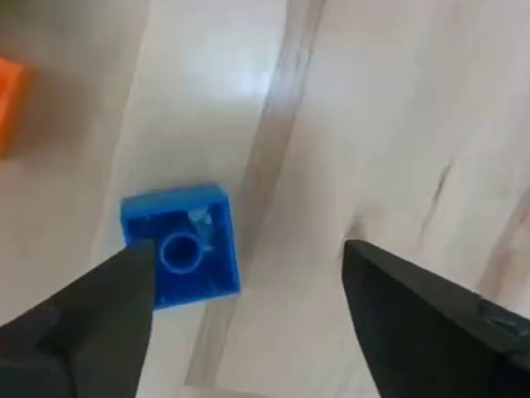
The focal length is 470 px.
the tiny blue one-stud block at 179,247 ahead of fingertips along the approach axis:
0.030 m
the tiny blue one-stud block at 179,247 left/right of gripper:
left
